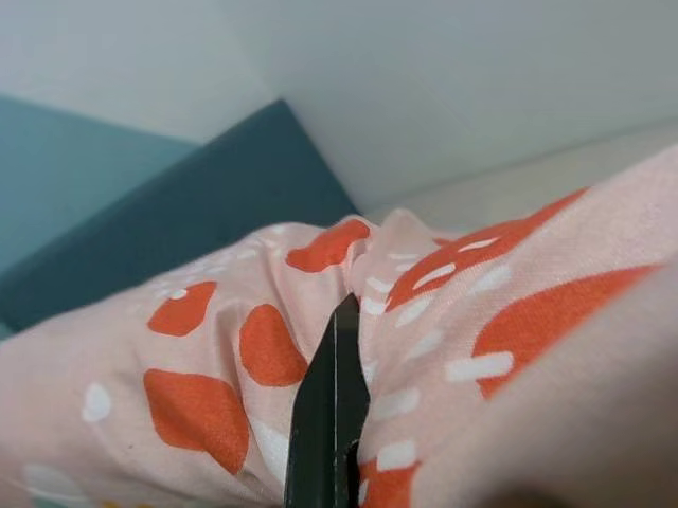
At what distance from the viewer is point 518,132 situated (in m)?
0.834

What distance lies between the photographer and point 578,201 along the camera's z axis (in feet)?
0.218

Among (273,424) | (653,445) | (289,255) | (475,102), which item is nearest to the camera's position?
(653,445)

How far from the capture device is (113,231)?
37.00 inches

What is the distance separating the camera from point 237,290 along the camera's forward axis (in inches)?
4.82

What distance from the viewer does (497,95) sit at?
81.3 centimetres

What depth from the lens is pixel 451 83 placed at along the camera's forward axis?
832mm

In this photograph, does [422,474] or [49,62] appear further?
[49,62]

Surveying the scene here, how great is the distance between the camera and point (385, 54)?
853 millimetres

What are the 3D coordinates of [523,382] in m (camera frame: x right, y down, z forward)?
(0.026, 0.019, 0.061)

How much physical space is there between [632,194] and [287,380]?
76 mm

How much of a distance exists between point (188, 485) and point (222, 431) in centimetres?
1.8

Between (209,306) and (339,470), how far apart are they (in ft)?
0.217

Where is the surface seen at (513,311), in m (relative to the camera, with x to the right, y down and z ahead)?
(0.026, 0.010, 0.065)

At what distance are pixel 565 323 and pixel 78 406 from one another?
120 millimetres

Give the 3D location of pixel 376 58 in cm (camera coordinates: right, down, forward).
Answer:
(7.5, -38.4, 86.7)

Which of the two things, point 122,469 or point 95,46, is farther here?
point 95,46

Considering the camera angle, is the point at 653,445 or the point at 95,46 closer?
the point at 653,445

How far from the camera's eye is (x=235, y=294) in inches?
4.74

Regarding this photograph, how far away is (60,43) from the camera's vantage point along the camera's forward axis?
82.6cm

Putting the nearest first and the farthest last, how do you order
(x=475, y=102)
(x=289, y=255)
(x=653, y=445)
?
(x=653, y=445) < (x=289, y=255) < (x=475, y=102)

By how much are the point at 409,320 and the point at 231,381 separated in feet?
0.160
